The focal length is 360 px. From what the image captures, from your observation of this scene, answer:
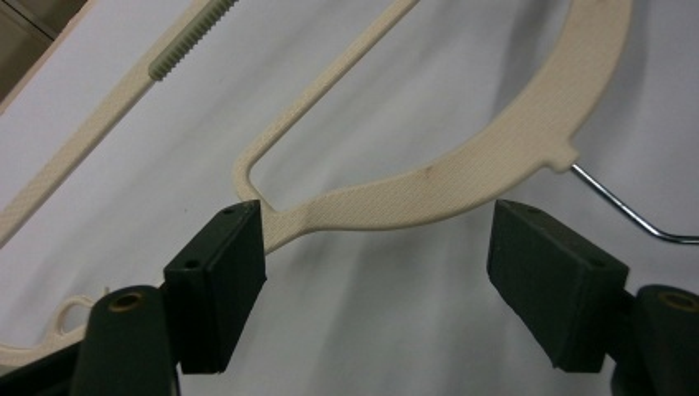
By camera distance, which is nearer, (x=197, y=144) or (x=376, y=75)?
(x=376, y=75)

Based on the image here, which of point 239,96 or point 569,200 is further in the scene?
point 239,96

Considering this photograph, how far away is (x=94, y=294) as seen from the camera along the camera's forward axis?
176 mm

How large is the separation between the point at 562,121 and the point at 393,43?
0.371 feet

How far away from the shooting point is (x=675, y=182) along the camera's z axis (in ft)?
0.358

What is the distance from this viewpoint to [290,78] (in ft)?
0.636

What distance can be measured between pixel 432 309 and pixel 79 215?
209mm

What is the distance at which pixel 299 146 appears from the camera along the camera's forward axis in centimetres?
17.0

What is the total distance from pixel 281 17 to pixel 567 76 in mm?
186

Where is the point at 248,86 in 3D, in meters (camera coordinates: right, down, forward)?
(-0.058, -0.064, 0.204)

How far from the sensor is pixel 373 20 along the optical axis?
0.190 meters

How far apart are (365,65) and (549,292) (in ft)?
0.458

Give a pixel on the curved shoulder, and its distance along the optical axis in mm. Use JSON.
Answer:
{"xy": [460, 177], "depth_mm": 90}

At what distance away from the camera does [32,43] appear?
1.297m

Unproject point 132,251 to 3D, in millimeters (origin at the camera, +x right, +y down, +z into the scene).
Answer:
(-110, 27, 180)

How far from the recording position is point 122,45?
0.287 meters

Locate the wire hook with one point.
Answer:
(627, 212)

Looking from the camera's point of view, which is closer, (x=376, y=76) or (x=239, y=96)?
(x=376, y=76)

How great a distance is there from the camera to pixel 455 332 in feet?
0.370
